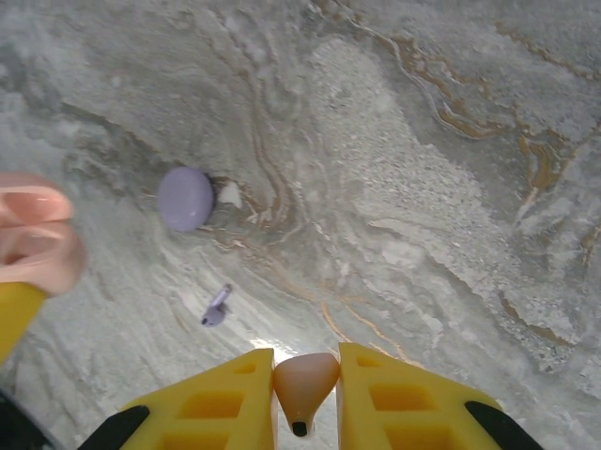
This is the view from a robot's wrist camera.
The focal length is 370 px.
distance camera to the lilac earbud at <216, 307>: 28 cm
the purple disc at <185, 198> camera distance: 27 cm
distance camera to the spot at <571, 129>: 18 cm
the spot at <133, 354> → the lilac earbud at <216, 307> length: 11 cm
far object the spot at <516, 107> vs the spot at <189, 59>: The spot at <189, 59>
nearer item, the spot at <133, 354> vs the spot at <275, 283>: The spot at <275, 283>
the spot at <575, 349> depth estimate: 18 cm
